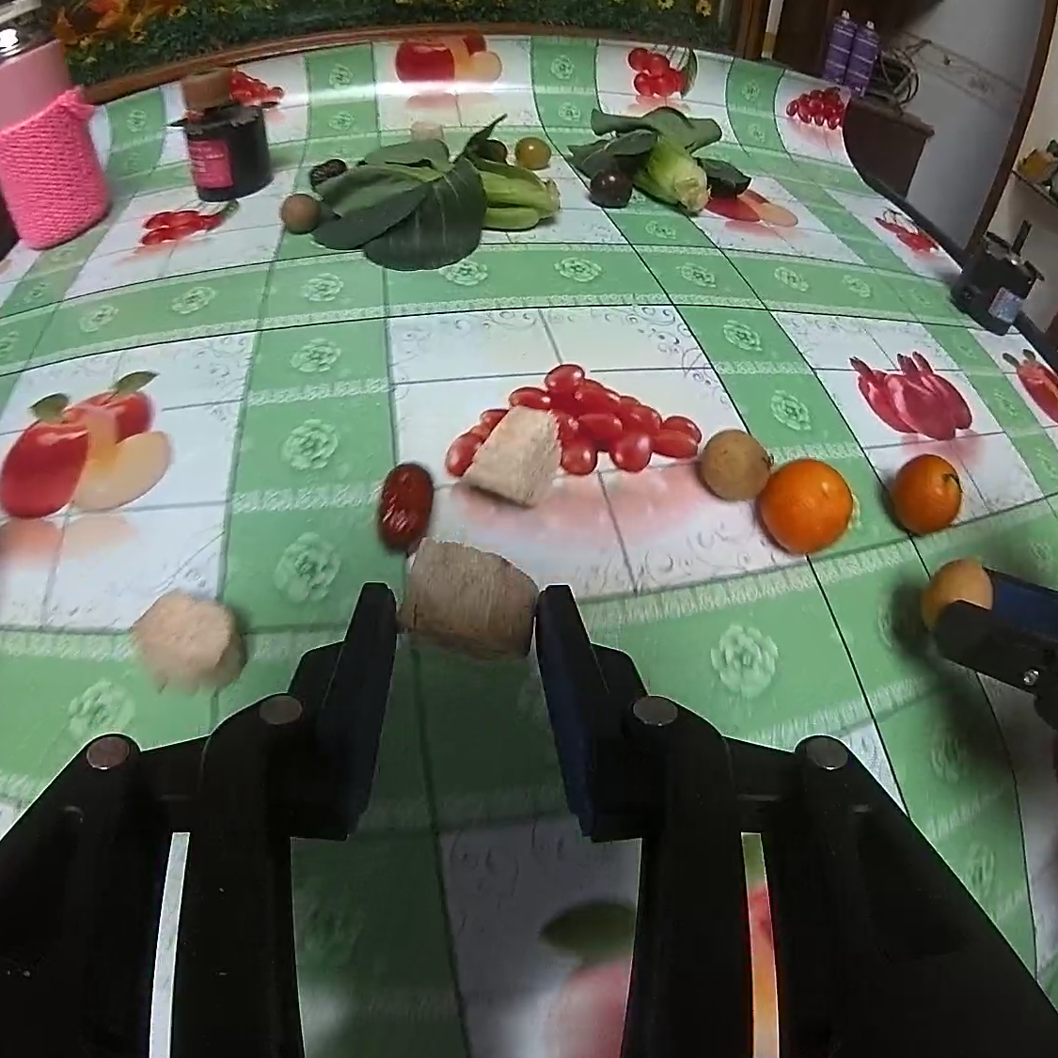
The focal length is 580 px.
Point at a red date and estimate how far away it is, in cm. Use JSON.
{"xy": [404, 507], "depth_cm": 17.0}
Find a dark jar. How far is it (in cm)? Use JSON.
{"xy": [227, 146], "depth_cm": 31.2}
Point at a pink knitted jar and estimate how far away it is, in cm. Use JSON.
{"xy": [44, 163], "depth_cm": 27.1}
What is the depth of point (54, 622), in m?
0.15
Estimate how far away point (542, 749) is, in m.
0.14
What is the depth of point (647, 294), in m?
0.27
